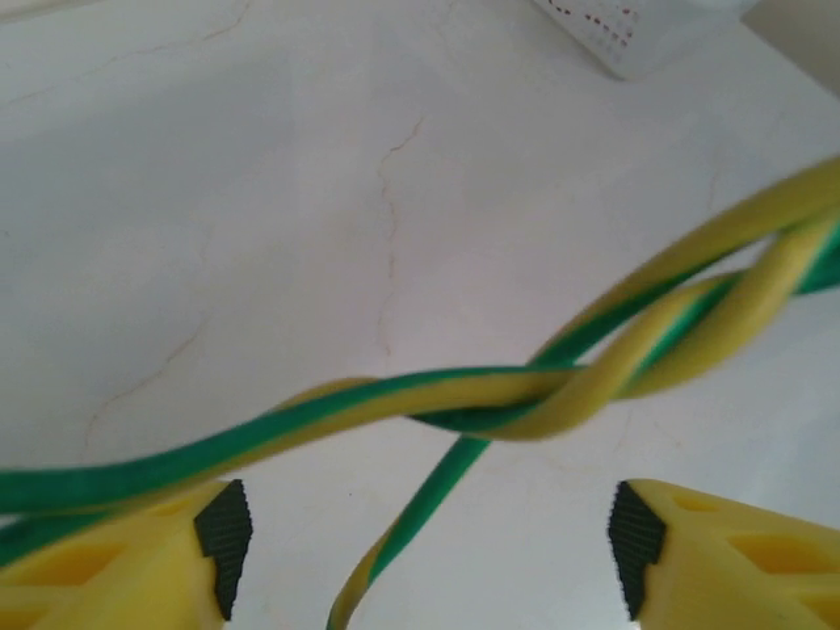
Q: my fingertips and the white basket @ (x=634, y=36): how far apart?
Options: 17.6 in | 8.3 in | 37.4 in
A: 17.6 in
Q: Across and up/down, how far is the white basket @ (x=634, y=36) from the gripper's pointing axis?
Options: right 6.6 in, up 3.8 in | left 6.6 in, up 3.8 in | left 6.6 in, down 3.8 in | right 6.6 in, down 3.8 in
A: right 6.6 in, up 3.8 in
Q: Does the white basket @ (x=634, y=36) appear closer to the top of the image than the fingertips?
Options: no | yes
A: yes
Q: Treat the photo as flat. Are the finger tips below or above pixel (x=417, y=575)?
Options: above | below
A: above
